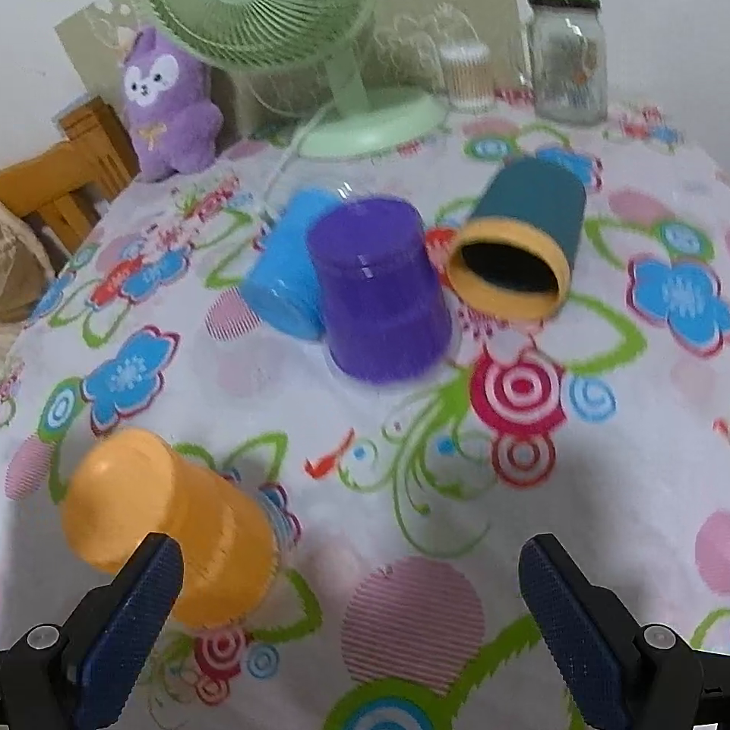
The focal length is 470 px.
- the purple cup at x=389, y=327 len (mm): 89
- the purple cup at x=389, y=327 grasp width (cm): 5
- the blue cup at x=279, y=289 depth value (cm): 24
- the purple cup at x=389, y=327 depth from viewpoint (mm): 208
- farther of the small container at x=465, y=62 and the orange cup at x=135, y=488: small container
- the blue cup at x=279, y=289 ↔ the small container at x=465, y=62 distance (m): 0.37
